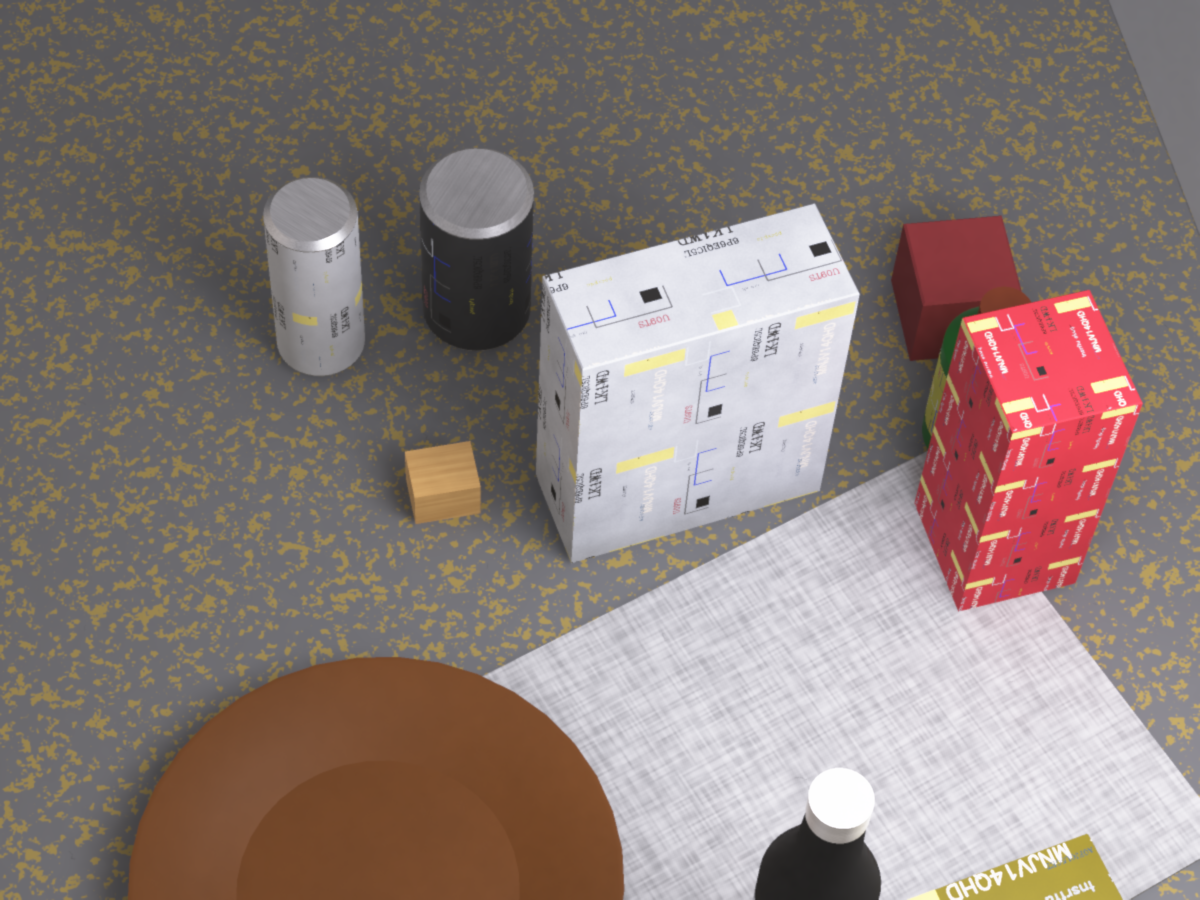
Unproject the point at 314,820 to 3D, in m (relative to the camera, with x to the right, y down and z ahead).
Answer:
(-0.155, 0.201, 1.492)

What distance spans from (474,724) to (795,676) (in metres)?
0.185

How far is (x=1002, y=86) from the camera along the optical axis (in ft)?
5.889

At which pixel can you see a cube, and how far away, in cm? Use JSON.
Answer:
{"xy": [947, 276], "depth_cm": 163.6}

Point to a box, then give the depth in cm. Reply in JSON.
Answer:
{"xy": [1025, 448], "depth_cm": 143.6}

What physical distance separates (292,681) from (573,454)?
0.657 ft

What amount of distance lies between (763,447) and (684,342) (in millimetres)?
143

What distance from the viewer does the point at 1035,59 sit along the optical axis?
1808mm

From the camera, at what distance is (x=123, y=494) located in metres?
1.605

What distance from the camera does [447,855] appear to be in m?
1.484

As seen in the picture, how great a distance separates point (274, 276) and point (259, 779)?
0.292m

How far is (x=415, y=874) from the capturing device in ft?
4.846

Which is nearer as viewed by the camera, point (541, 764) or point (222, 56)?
point (541, 764)

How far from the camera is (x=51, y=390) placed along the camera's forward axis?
64.61 inches

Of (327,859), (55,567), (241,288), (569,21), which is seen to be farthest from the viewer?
(569,21)

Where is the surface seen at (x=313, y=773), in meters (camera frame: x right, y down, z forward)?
(-0.157, 0.177, 1.506)

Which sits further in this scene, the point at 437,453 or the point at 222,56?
the point at 222,56

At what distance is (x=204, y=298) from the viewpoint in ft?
5.515

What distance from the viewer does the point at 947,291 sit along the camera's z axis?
1.630m
